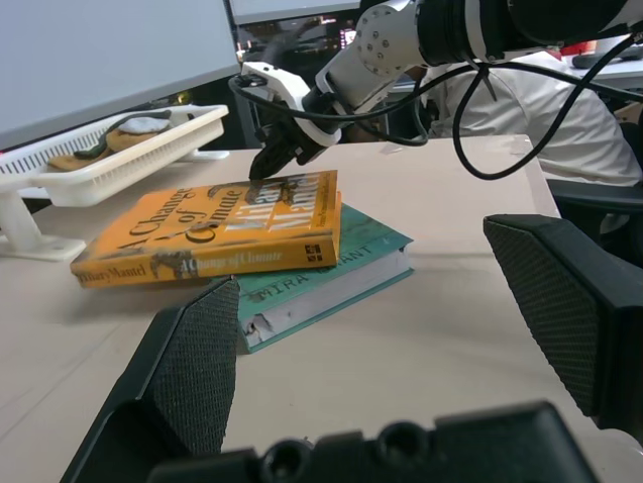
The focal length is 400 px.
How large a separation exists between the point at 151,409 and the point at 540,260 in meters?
0.075

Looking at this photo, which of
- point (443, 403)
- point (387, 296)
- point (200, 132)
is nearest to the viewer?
point (443, 403)

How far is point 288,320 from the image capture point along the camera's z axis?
0.299 meters

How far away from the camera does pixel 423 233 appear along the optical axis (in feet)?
1.355

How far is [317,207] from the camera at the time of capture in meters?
0.354

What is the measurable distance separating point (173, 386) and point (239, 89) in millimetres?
366

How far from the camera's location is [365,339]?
0.963 feet

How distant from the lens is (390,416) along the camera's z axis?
0.236 meters

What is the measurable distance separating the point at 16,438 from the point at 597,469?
0.336m

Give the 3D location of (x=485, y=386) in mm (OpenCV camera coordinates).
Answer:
(103, 92, 248)

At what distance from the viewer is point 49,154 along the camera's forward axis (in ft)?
1.942

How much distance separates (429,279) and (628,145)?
2.933 ft

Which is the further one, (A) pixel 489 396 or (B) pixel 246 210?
(B) pixel 246 210

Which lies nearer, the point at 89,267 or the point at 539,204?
the point at 89,267

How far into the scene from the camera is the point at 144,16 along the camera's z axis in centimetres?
84.5

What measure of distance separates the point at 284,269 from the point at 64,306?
0.689 feet

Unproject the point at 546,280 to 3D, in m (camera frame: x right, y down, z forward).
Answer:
(0.043, 0.007, 0.075)

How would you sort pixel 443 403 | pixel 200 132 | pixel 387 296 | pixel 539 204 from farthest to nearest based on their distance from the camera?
pixel 200 132 > pixel 539 204 > pixel 387 296 > pixel 443 403

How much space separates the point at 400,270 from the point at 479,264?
0.249 feet

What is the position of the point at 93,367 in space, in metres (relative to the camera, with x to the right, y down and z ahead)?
(-0.171, 0.094, 0.295)

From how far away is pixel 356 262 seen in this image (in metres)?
0.322

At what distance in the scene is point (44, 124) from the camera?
63.5 centimetres

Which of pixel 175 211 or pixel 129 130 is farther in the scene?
pixel 129 130
